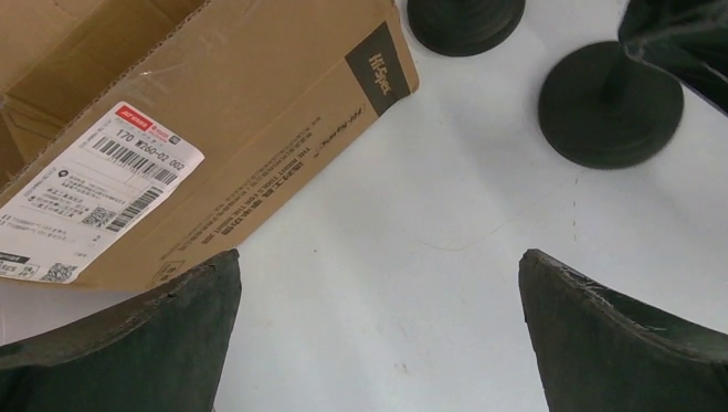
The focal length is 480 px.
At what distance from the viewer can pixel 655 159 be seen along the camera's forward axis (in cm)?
36.3

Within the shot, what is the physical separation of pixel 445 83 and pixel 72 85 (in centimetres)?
34.3

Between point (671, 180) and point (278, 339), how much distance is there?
348 millimetres

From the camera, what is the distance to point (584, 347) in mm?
99

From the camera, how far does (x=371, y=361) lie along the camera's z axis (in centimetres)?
39.4

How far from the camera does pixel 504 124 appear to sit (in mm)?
407

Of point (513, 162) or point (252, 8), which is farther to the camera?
point (513, 162)

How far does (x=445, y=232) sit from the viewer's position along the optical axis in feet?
1.314

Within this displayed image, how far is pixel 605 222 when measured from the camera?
36.4 centimetres

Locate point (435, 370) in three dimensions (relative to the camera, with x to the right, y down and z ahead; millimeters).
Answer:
(57, 131, 377)

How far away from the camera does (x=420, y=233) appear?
40.7 centimetres

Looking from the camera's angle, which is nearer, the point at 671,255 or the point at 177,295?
the point at 177,295

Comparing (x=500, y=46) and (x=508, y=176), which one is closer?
(x=508, y=176)

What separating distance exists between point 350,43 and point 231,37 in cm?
8.9

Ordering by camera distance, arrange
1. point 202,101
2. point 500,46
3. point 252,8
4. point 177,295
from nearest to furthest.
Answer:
point 177,295 → point 252,8 → point 202,101 → point 500,46

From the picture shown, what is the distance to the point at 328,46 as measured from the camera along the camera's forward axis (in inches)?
12.06

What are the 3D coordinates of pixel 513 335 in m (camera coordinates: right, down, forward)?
(0.116, 0.101, 0.366)

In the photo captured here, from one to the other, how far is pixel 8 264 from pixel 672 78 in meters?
0.476

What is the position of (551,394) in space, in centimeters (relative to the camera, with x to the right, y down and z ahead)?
(4.8, 4.9, 12.0)

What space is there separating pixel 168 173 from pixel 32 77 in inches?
8.75

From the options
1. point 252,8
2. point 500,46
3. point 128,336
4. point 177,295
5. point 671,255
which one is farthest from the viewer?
point 500,46

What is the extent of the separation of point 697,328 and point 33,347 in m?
0.116

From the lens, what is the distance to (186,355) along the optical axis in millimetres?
111
